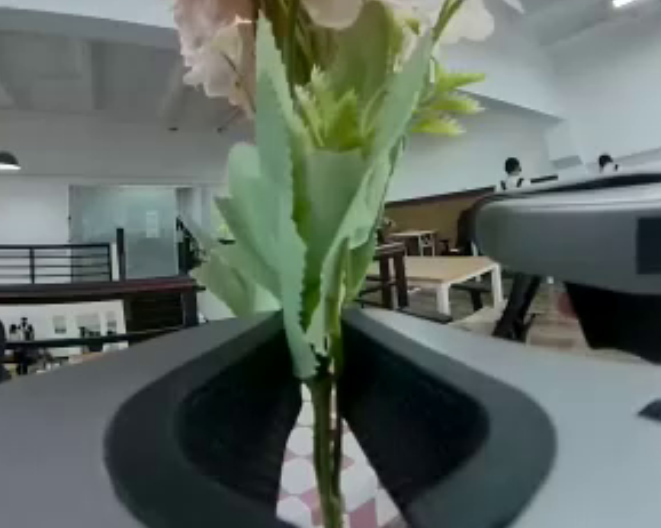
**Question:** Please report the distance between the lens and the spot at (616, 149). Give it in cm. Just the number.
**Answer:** 377.3

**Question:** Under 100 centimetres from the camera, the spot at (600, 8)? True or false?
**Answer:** false

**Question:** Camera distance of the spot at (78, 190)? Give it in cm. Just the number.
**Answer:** 622.5

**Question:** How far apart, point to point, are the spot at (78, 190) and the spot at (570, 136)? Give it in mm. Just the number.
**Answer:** 9027

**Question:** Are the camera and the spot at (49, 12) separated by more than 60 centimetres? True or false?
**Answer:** true

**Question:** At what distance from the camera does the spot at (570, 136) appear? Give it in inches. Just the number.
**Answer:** 162.9

